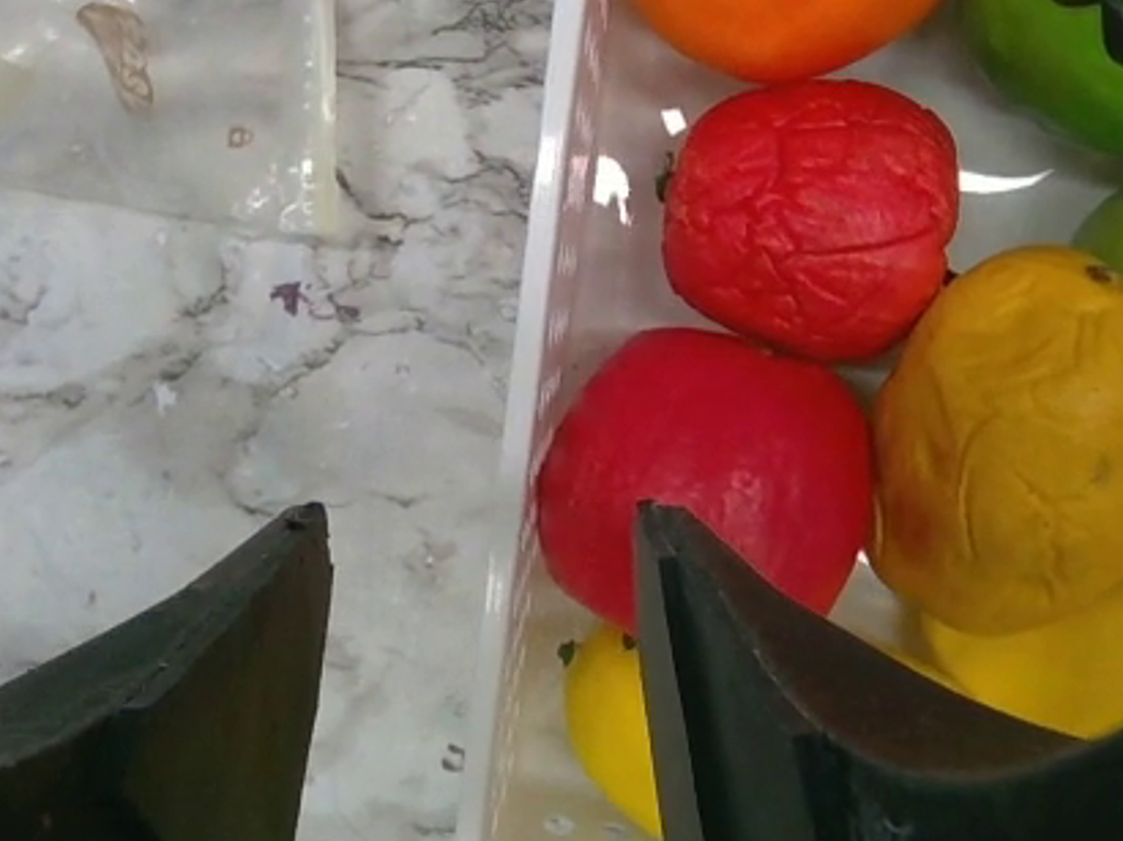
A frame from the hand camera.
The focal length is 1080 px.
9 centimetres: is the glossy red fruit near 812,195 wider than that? no
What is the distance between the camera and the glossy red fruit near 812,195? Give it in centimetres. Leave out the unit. 22.3
